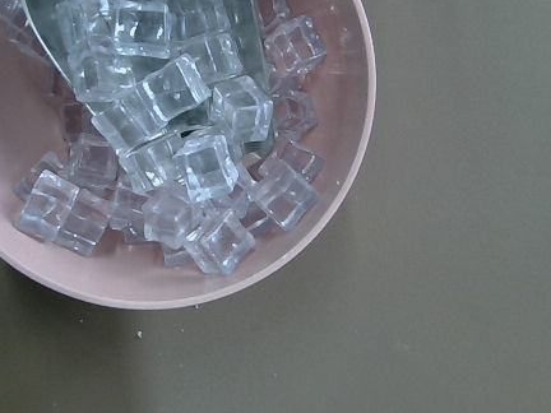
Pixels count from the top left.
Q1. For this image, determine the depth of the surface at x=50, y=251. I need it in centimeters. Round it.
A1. approximately 28 centimeters

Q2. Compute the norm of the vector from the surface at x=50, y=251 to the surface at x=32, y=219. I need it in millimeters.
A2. approximately 17 millimeters

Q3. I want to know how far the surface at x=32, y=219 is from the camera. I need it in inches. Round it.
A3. approximately 11 inches

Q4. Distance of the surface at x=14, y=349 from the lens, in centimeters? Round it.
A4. approximately 34 centimeters

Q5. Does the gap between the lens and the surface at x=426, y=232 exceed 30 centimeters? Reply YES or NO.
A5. YES

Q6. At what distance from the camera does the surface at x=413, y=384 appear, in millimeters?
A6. approximately 369 millimeters

